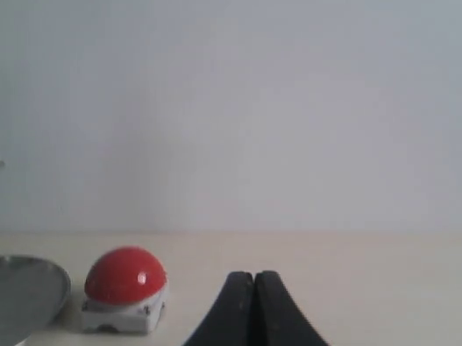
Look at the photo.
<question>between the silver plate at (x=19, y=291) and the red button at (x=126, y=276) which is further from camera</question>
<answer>The silver plate</answer>
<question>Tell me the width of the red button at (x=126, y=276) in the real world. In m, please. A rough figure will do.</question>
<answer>0.09 m</answer>
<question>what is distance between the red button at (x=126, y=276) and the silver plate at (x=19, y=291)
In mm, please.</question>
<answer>182 mm</answer>
